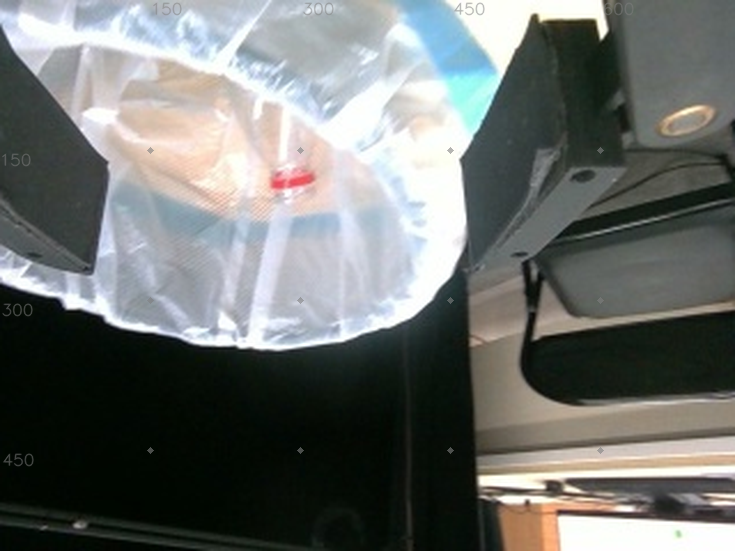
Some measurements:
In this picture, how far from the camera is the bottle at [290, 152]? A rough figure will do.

approximately 34 centimeters

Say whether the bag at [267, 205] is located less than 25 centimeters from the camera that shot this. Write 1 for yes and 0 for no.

0

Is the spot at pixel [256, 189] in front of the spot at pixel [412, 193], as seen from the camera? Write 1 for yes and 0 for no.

0

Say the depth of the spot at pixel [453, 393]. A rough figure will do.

approximately 162 centimeters

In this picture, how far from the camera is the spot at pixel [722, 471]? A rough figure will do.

approximately 132 centimeters

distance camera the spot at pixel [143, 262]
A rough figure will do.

approximately 32 centimeters

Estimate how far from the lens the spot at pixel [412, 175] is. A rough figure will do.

approximately 17 centimeters

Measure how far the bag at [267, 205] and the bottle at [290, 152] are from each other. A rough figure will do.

approximately 4 centimeters

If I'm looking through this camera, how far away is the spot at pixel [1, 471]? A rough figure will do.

approximately 97 centimeters

